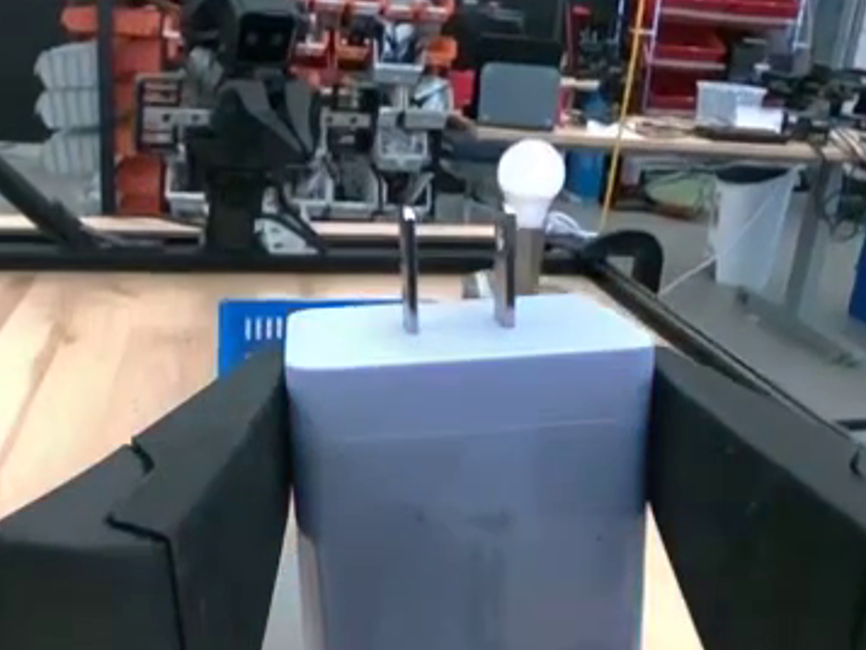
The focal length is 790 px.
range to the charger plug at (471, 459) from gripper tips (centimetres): 1.7
